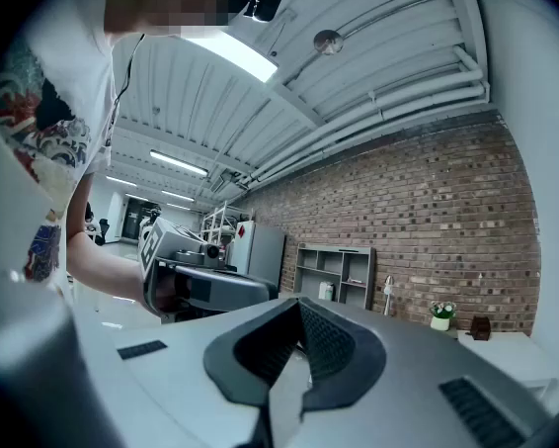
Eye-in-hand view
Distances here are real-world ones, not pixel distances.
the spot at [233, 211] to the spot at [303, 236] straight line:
186 cm.
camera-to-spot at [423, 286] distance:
77 cm.
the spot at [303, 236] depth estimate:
196 cm.
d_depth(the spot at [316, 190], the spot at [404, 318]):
115 cm.
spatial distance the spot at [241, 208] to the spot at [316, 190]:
275 cm.
